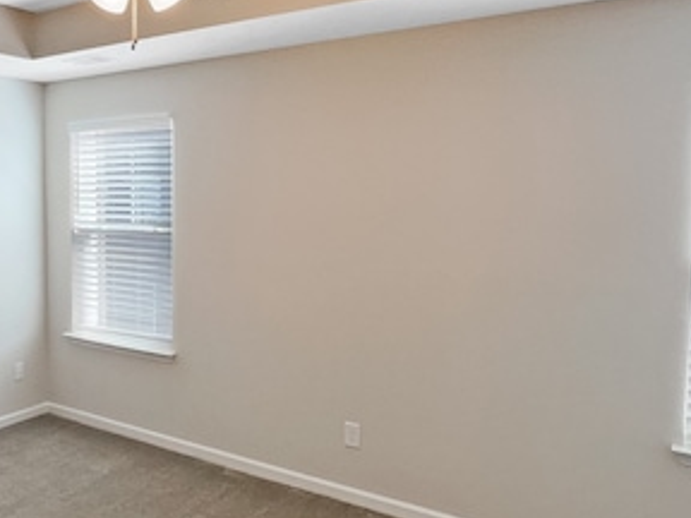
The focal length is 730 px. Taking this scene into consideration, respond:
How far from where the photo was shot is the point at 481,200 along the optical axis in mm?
3451

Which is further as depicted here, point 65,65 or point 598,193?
point 65,65

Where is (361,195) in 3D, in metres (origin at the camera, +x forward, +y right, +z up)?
(3.72, 0.05, 0.29)

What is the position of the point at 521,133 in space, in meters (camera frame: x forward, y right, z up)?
(3.37, 0.69, 0.49)

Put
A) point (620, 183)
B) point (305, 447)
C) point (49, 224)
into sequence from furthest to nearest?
point (49, 224) > point (305, 447) > point (620, 183)

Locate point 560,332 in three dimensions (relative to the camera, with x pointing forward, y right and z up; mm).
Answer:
(3300, 864, -329)

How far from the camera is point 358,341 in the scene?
12.2ft

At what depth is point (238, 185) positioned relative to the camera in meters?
4.05

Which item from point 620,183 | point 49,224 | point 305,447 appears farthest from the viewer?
point 49,224

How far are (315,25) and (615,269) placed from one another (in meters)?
1.63

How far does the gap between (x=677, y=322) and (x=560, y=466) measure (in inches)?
28.9

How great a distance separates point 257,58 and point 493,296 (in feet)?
5.67

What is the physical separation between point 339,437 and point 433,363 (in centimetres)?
64

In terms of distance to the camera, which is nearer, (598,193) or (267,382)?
(598,193)

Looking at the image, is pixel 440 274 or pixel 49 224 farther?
pixel 49 224

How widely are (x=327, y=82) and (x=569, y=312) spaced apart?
5.16 ft

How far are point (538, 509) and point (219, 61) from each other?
109 inches

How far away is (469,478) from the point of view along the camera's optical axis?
11.3ft

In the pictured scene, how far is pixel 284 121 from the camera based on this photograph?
3.91 m

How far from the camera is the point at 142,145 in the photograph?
4.48 metres

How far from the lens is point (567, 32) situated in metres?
3.30

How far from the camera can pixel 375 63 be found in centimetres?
368

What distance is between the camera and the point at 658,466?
3110mm
